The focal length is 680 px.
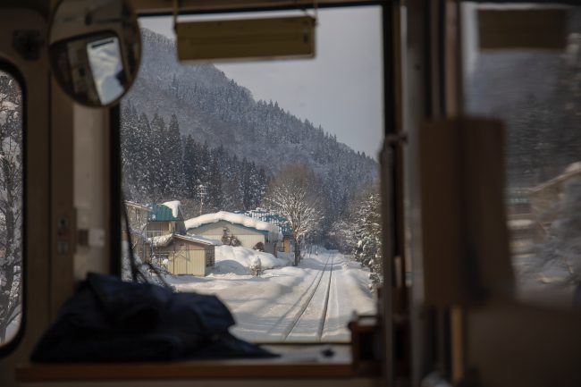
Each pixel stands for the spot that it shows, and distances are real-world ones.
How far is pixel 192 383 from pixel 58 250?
85 centimetres

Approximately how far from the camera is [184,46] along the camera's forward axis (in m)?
3.01

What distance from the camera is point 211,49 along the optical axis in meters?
3.00

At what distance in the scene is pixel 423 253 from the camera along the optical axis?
128 centimetres

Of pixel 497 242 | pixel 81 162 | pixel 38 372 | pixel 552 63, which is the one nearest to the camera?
pixel 497 242

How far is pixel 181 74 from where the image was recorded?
327 centimetres

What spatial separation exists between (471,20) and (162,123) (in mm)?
2013

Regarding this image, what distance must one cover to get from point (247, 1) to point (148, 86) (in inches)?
24.1

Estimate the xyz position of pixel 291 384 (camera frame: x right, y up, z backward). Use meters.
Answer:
(0.00, -0.70, -2.49)

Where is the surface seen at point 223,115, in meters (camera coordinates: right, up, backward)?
(-0.33, 0.38, -3.36)

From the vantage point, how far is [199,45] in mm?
3008

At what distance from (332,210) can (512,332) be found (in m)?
1.84

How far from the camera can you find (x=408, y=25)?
2154 millimetres

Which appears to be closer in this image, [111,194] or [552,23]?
[552,23]

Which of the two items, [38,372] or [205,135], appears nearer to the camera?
[38,372]

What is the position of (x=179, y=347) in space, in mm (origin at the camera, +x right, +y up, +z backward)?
(-420, -580, -2574)

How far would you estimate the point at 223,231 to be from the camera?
3.25 m

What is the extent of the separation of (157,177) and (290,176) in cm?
63

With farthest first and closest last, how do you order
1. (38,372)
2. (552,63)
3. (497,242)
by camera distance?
(38,372)
(552,63)
(497,242)

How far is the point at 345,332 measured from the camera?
3055mm

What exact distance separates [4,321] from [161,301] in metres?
1.46

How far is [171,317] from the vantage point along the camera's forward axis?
268cm

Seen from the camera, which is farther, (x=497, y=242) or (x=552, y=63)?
(x=552, y=63)
